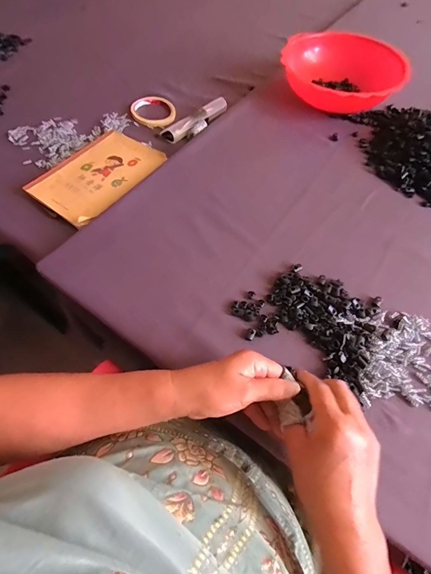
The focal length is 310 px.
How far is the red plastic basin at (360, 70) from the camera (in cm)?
67.7
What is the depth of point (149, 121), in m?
0.663
